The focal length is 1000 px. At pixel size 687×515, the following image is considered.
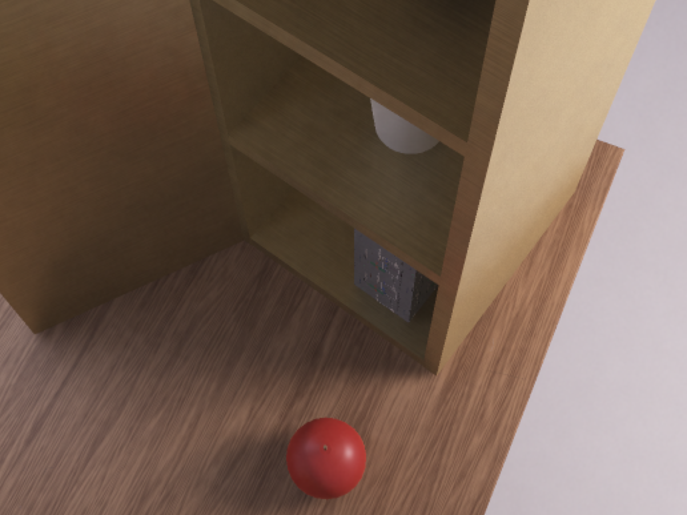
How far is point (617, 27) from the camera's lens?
2.271ft

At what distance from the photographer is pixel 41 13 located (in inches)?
24.44

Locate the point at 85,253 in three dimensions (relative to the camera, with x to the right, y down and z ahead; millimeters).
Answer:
(-232, -4, 897)

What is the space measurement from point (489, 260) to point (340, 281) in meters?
0.21

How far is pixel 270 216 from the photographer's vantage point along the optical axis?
1.02 m

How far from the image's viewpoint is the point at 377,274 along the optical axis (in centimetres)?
92.6

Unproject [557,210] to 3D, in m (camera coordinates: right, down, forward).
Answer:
(0.214, -0.047, 1.015)

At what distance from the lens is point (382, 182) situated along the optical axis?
80.9 centimetres

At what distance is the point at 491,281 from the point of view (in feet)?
2.98

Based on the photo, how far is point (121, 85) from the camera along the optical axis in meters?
0.72

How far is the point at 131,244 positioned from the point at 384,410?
284 mm

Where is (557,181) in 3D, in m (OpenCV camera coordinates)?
(0.188, -0.067, 0.890)

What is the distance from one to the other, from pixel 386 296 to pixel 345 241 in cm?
8.6

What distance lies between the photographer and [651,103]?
1825mm

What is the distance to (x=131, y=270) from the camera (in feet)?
3.17
